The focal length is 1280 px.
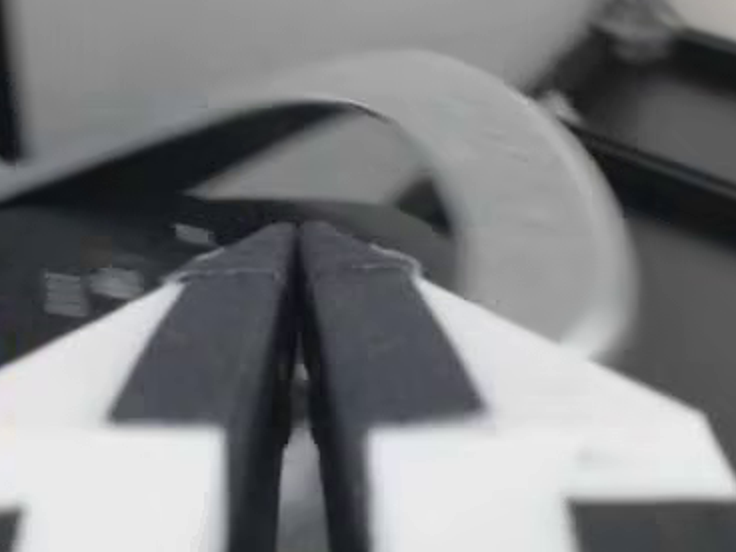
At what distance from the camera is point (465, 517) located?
0.202 feet

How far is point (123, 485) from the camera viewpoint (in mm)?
63

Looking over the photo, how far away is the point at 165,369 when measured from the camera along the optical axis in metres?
0.079

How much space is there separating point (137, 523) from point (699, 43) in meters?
0.711

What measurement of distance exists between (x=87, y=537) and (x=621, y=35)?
694 millimetres

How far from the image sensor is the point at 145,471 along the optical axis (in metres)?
0.064

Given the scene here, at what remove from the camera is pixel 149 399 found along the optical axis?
74 mm

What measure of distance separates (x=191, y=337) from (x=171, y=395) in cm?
1.0

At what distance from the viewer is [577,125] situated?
0.671m

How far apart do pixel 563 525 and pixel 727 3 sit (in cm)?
75.1

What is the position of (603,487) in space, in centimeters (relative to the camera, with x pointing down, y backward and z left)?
(1.0, -6.4, -1.1)

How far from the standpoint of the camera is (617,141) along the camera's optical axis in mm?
661

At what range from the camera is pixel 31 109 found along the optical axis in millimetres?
405

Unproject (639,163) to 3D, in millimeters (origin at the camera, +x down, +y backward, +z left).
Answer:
(-57, -648, -136)

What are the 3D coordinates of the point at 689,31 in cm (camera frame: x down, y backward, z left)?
(-14.1, -73.3, -18.4)

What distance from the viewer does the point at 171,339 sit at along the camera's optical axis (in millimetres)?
84
